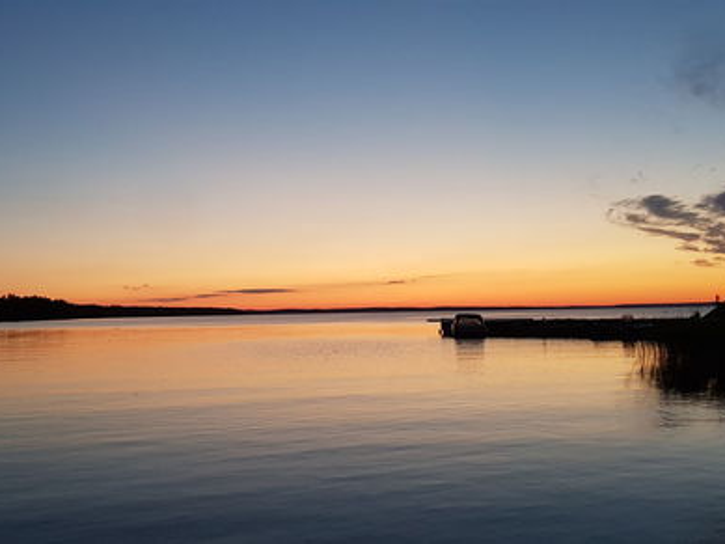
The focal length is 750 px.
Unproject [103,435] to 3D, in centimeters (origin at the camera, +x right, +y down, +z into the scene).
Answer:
(-958, 604, 2705)

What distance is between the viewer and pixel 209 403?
3708 cm

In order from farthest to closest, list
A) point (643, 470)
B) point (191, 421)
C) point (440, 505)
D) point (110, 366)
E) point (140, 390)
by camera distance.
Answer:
point (110, 366), point (140, 390), point (191, 421), point (643, 470), point (440, 505)

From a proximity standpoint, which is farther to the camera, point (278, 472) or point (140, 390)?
point (140, 390)

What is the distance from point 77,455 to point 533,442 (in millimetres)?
14476

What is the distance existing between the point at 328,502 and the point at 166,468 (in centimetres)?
632

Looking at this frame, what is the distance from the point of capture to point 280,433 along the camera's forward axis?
27.2m

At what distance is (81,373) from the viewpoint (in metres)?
55.9

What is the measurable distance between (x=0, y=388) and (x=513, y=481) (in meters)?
36.8

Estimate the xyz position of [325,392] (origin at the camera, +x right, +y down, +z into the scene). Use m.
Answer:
(-2.13, 6.79, 42.14)

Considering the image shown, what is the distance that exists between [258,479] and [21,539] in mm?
6599

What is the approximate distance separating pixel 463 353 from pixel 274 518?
6240 cm

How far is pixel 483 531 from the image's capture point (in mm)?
14275

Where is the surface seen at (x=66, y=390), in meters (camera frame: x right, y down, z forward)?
(-17.79, 7.12, 43.78)

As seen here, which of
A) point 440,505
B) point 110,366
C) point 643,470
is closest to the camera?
point 440,505

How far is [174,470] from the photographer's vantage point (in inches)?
801

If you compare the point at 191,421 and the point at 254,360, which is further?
the point at 254,360

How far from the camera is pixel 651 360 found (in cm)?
5762

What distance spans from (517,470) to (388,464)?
3.46 meters

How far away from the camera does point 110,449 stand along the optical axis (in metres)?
23.8

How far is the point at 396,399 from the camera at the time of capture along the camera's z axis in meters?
37.8

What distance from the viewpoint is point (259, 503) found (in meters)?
16.4

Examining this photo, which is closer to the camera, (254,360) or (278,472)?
(278,472)
